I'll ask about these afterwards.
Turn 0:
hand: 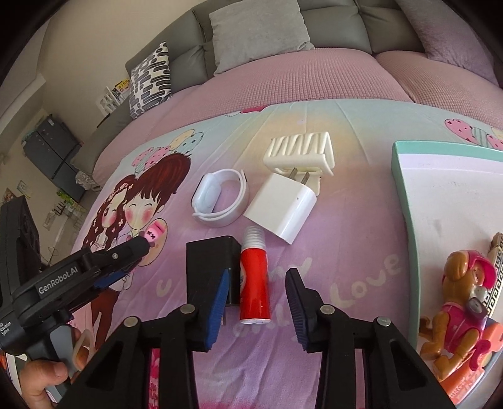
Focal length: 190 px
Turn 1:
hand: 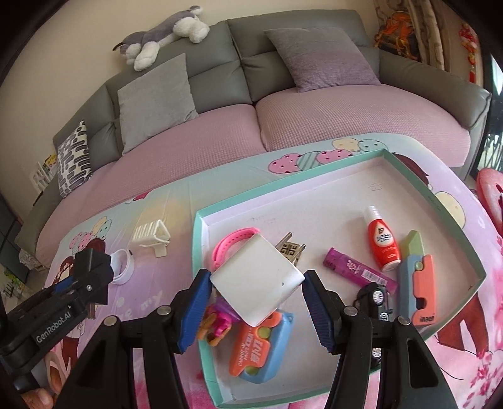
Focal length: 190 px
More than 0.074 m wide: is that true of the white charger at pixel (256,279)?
No.
